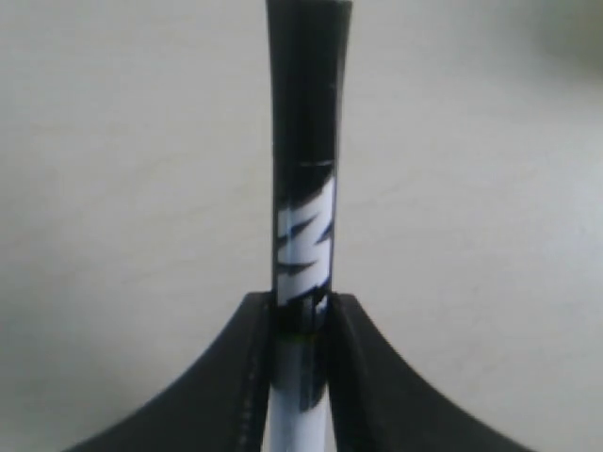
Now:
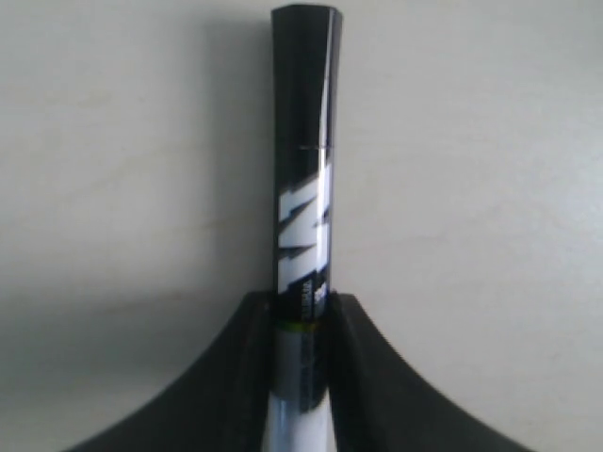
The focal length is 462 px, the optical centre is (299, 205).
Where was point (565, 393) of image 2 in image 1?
[483, 313]
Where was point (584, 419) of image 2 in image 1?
[505, 334]
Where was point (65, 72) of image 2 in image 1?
[84, 114]
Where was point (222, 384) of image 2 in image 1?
on the gripper
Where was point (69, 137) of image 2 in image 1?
[89, 156]
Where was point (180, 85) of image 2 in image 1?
[162, 113]
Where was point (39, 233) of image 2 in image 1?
[72, 225]
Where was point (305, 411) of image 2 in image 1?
moved
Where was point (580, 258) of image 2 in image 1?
[471, 206]
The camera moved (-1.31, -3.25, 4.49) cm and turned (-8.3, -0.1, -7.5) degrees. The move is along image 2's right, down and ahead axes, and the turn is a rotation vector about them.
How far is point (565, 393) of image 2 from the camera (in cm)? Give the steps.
Same point in image 1: (483, 313)
Lens distortion: small
Corrected for the turn = (483, 313) rotated by (8.3, 0.1, 7.5) degrees = (468, 267)
Parallax in y = 267 − 393 = -126 px
Pixels from centre = 267 − 205 = 62 px
Depth = (focal length × move down − pixels from centre × move ahead) / parallax = (462 × (-3.25) − 62 × 4.49) / (-126) = (-1501.5 − 278.38) / (-126) = -1779.88 / (-126) = 14.1 cm
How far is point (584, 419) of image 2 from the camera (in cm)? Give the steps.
Same point in image 1: (505, 334)
Lens distortion: small
Corrected for the turn = (505, 334) rotated by (8.3, 0.1, 7.5) degrees = (485, 289)
Parallax in y = 289 − 419 = -130 px
Pixels from centre = 289 − 205 = 84 px
Depth = (focal length × move down − pixels from centre × move ahead) / parallax = (462 × (-3.25) − 84 × 4.49) / (-130) = (-1501.5 − 377.16) / (-130) = -1878.66 / (-130) = 14.5 cm
